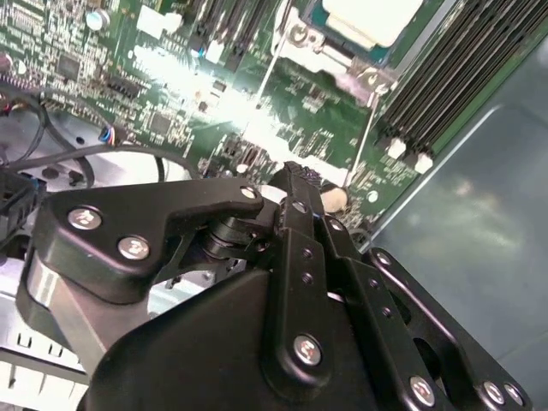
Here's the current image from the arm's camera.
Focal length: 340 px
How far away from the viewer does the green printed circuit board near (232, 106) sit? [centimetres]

20.4 centimetres from the camera.

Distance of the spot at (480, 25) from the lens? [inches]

Somewhere near 6.8 inches.

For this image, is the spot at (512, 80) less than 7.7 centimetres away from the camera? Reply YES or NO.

NO

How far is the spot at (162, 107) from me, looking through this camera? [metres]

Approximately 0.206 metres.

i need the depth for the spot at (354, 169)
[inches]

Roughly 8.8 inches.

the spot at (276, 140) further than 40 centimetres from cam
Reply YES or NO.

NO

